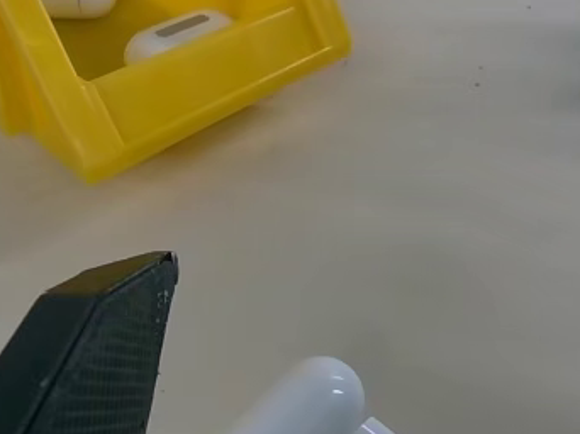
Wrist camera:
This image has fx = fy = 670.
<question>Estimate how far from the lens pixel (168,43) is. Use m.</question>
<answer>Approximately 0.260 m.</answer>
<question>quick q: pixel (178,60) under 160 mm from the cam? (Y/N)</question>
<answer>N.</answer>
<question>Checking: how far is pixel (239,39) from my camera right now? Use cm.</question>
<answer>Approximately 23.5 cm.</answer>
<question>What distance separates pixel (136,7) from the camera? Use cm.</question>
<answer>Approximately 31.4 cm.</answer>
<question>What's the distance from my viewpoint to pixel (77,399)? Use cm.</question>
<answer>Approximately 6.7 cm.</answer>
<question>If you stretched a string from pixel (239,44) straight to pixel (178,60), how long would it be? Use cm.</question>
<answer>Approximately 2.4 cm.</answer>
